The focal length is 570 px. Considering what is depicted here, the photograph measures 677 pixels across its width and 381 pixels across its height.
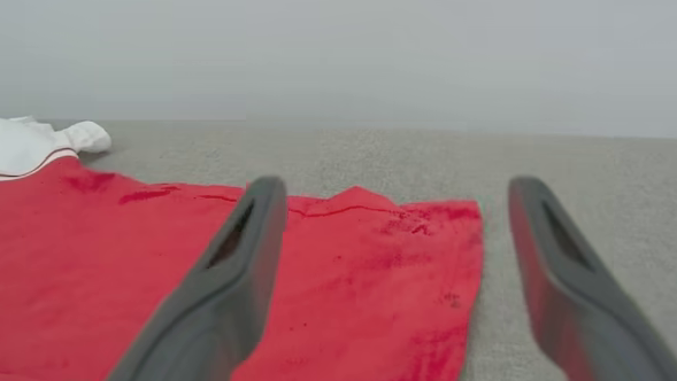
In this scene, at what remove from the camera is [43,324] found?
28.7 centimetres

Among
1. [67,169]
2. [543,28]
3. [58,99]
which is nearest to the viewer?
[67,169]

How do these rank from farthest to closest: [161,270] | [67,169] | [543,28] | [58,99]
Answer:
[58,99], [543,28], [67,169], [161,270]

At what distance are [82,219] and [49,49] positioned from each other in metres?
0.426

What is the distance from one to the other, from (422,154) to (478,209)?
9.5 cm

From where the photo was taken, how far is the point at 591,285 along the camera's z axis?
77 mm

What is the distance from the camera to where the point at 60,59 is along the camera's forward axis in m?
0.697

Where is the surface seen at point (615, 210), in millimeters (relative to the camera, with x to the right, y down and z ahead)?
(166, 12, 323)

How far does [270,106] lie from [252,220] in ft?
1.896

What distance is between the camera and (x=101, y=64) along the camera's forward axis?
0.687 metres

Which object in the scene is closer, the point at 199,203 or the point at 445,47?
the point at 199,203

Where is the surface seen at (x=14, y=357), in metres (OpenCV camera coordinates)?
(-0.148, 0.076, 0.271)

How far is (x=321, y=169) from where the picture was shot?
0.394 m

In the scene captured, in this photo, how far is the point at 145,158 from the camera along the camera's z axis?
1.427ft

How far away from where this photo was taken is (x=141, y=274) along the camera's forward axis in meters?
0.310

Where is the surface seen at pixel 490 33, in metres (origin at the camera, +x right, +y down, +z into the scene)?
(0.155, -0.161, 0.553)

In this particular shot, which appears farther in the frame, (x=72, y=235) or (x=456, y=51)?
(x=456, y=51)

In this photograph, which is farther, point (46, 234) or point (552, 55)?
point (552, 55)

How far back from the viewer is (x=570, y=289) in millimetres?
77

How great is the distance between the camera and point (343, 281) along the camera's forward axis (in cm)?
28.8

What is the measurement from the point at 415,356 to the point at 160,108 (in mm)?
547

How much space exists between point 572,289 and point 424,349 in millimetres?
177

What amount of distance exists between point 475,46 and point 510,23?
42mm
